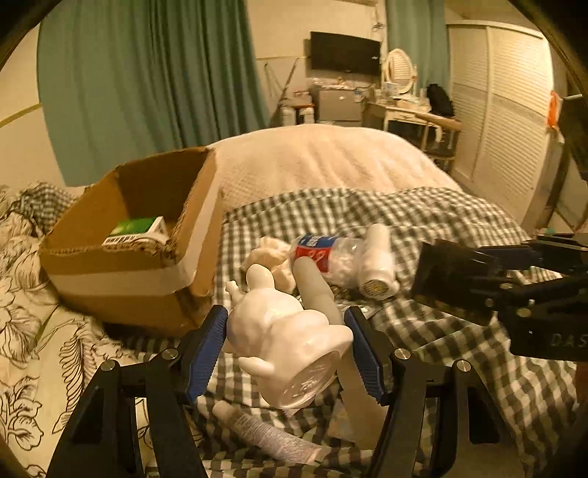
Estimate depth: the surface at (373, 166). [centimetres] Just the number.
48.9
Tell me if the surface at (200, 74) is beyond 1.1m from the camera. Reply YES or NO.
YES
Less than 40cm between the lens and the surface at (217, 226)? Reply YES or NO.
YES
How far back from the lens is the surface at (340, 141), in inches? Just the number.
21.0
